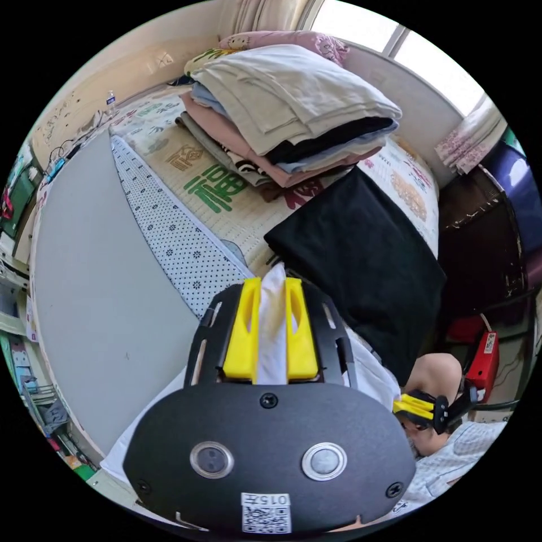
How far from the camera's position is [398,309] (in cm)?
20.9

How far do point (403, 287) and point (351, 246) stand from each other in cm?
13.0

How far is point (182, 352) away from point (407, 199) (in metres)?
0.618

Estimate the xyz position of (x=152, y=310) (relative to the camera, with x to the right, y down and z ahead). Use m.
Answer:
(-0.149, 0.042, 0.157)

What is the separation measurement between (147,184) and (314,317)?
0.347 meters

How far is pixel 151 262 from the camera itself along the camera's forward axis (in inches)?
6.85

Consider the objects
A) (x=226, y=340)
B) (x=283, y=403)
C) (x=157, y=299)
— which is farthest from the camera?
(x=157, y=299)

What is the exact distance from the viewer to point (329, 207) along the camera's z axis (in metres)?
0.217

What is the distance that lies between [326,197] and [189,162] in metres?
0.267

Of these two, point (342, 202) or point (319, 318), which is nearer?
point (319, 318)

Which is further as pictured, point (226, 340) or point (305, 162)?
point (305, 162)

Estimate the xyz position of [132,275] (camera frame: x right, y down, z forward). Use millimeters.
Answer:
(-191, 0, 163)

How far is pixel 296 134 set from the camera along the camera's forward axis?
0.164 metres

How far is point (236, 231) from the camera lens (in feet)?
0.684

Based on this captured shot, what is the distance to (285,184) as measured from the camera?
209mm

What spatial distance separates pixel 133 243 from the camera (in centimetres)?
17.5

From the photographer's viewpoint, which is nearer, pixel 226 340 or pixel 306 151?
pixel 226 340

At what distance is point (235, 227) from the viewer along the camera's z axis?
0.210 m

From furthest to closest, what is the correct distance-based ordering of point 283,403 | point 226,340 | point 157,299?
point 157,299
point 226,340
point 283,403

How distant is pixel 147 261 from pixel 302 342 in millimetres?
217

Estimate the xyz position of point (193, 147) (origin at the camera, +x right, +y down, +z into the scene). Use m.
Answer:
(-0.174, -0.278, 0.248)

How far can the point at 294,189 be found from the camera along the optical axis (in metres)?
0.255

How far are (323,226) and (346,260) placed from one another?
57 millimetres
